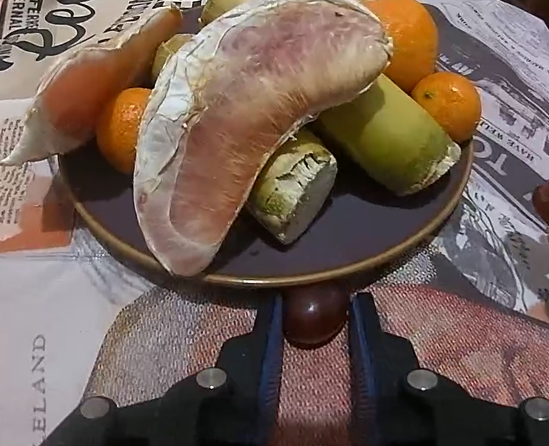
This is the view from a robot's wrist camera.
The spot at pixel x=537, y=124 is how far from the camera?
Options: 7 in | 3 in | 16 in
7 in
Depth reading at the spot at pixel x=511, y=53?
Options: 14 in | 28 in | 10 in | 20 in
10 in
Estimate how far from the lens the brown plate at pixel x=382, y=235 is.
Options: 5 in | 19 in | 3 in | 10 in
5 in
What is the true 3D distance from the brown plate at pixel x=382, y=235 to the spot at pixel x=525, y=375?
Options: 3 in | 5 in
3 in
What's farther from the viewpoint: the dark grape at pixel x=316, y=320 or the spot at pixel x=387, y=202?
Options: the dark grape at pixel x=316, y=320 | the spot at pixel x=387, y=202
the spot at pixel x=387, y=202
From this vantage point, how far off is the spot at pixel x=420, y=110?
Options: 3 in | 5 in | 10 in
5 in
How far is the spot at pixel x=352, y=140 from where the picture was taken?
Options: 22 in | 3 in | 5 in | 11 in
5 in
